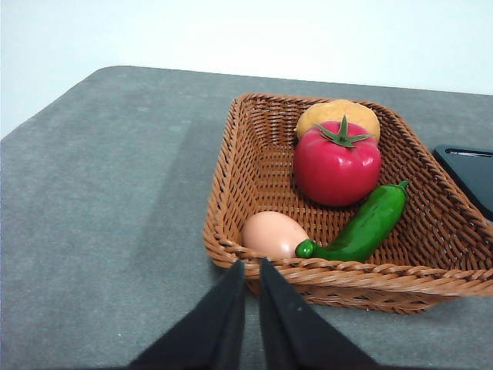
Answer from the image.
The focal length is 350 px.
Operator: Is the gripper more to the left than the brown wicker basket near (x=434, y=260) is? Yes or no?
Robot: yes
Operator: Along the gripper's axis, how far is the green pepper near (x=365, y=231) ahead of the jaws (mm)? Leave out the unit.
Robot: 138
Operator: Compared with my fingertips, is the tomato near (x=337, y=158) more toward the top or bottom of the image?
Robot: top
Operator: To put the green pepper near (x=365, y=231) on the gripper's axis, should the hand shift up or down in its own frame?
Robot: down
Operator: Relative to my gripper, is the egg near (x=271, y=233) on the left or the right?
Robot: right
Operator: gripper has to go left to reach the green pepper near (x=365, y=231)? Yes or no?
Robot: no
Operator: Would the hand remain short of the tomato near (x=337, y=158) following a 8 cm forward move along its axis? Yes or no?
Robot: yes
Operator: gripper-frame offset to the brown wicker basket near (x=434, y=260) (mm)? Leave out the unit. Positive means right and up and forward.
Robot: 137, -75, 125
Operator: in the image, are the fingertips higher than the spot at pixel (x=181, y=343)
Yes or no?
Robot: yes
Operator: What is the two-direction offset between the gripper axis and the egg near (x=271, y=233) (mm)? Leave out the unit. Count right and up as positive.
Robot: 13, -46
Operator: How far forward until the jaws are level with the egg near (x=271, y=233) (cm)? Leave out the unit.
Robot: 11.3
